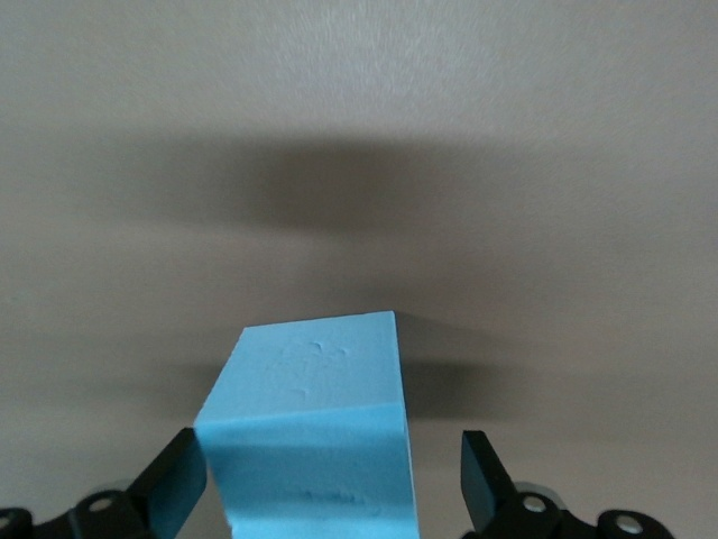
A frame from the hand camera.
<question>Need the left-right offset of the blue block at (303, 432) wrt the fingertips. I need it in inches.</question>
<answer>Should be 0.3 inches to the left.</answer>
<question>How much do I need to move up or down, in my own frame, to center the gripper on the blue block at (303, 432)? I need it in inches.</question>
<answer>Estimate: 0.8 inches up.</answer>
